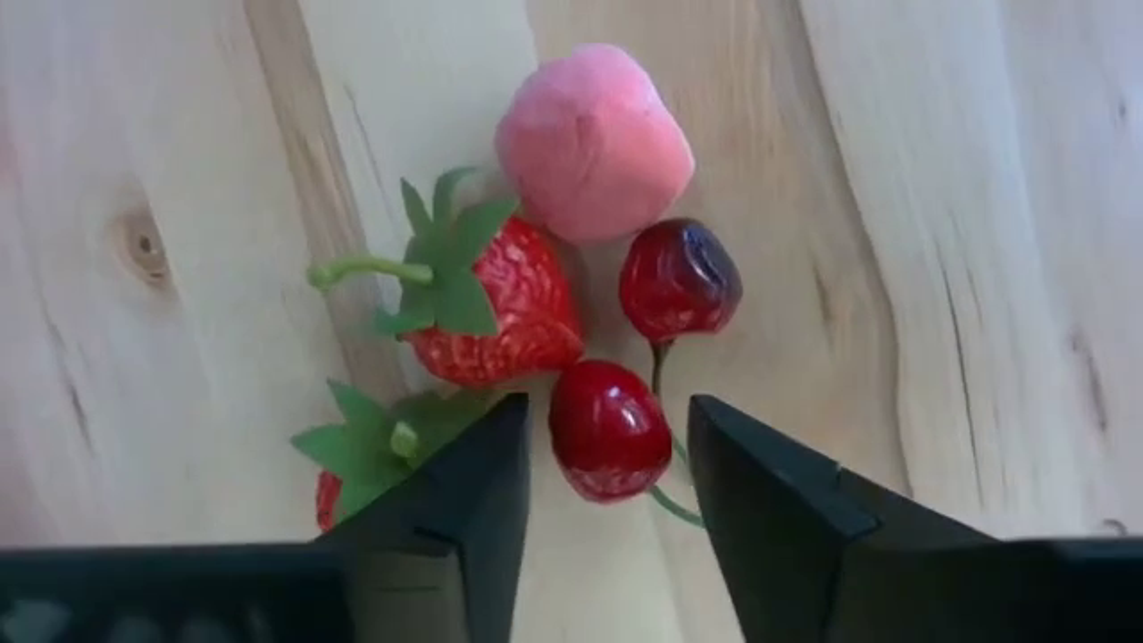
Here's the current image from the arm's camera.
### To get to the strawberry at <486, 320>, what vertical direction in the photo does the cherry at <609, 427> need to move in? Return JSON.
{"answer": "up"}

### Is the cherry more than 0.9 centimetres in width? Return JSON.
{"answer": true}

